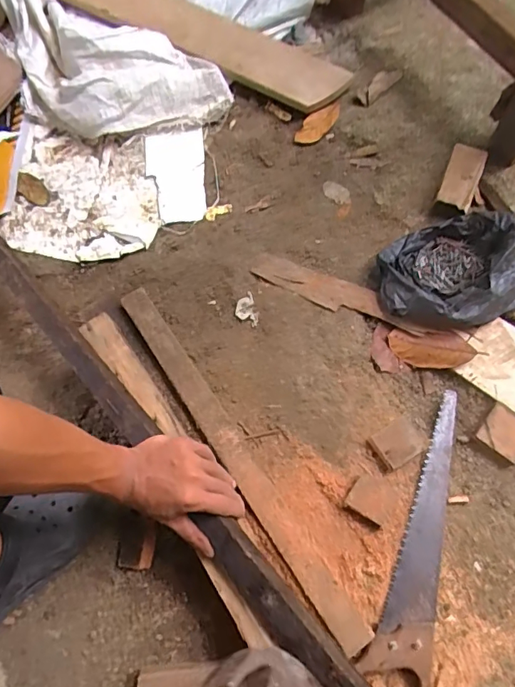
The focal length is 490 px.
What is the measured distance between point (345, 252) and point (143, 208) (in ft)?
1.12

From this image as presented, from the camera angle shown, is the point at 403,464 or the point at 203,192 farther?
the point at 203,192

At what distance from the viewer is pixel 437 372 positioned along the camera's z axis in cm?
71.3

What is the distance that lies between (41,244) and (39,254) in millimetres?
16

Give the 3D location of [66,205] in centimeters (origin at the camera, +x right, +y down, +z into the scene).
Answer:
(-32.4, -23.5, 83.4)

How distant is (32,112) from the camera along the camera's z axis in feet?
2.88

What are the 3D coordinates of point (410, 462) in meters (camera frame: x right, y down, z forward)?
(0.205, 0.160, 0.656)

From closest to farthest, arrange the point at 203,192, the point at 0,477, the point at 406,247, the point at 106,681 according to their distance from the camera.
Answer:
the point at 0,477
the point at 106,681
the point at 406,247
the point at 203,192

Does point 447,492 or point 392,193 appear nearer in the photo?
point 447,492

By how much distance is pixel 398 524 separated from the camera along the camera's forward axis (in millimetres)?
624

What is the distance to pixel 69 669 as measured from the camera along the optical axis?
57.5 centimetres

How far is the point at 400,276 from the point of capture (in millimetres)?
712

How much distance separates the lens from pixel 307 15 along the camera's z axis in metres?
0.99

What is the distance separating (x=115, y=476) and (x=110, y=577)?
0.21 meters

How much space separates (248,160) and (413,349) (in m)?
0.43

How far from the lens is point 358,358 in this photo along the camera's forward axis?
2.347 feet

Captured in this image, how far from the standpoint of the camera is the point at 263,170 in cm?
85.0

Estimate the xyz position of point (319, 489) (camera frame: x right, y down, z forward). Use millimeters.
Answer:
(81, 192, 647)

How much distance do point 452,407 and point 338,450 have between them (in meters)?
0.17

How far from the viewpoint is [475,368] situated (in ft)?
2.28

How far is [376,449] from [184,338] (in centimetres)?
32.5

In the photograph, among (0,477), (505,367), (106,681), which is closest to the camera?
(0,477)

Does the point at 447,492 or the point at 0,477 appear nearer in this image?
the point at 0,477
